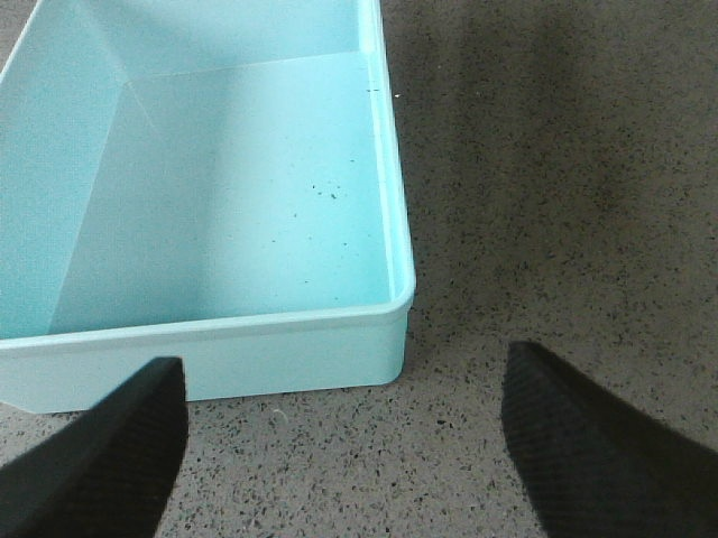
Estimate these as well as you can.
Input: I'd like to know which is nearer the camera: the point at (236, 95) or the point at (245, 354).
Output: Of the point at (236, 95) and the point at (245, 354), the lower depth value goes to the point at (245, 354).
Input: please estimate depth for the blue box @ (282, 353)
Output: In camera coordinates, the blue box @ (282, 353) has a depth of 24.9 cm.
Input: How far off is the point at (381, 388) from the point at (690, 268)?
Output: As the crow flies, the point at (690, 268) to the point at (381, 388) is 19.6 cm.
Input: Give me the direct distance from the point at (236, 95) to the blue box @ (282, 353).
Output: The distance from the point at (236, 95) to the blue box @ (282, 353) is 28.0 cm.
Input: State how much farther from the camera the point at (495, 188) is than the point at (690, 268).
Output: Subtracting the depth of the point at (690, 268) from that of the point at (495, 188) gives 5.0 cm.
Input: Give the depth of the point at (381, 388) relative to the camera.
Output: Measured from the camera, the point at (381, 388) is 30.4 cm away.
Input: How far is the point at (495, 188) away from the point at (25, 146)?
Output: Between the point at (495, 188) and the point at (25, 146), the distance is 30.4 cm.
Input: Camera distance of the point at (25, 146)?
Output: The point at (25, 146) lies at roughly 34.5 cm from the camera.
